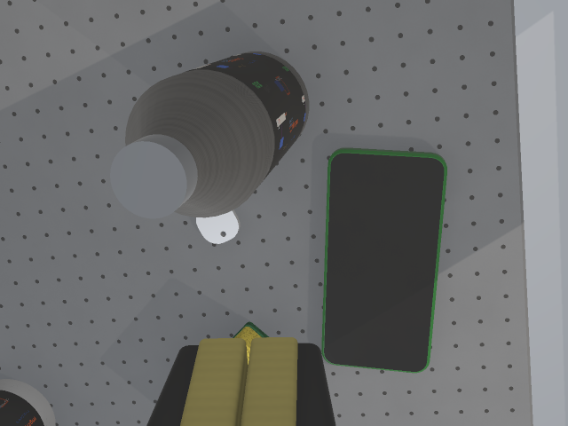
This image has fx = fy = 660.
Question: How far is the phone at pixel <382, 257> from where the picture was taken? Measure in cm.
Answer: about 43.0cm

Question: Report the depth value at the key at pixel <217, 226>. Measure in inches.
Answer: about 17.7in

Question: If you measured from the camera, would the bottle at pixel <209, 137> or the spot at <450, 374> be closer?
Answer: the bottle at pixel <209, 137>

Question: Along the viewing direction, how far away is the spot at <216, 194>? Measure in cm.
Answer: about 28.4cm

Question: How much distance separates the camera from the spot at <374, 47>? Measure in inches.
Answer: about 15.7in

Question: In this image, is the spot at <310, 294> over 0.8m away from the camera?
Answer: no

